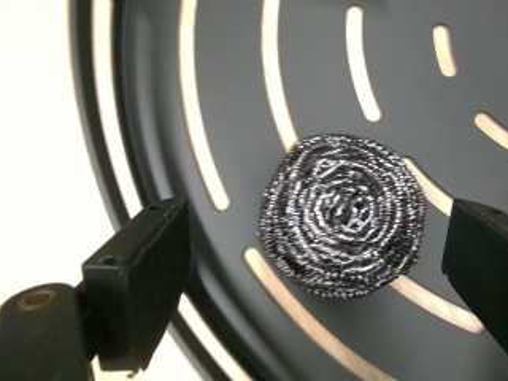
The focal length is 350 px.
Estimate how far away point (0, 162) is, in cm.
16.5
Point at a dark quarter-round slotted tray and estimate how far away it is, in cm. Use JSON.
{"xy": [219, 57], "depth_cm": 16.3}
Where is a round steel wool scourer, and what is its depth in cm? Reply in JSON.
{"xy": [343, 210], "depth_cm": 12.2}
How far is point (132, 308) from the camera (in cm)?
6.5
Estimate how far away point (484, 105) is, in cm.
15.7
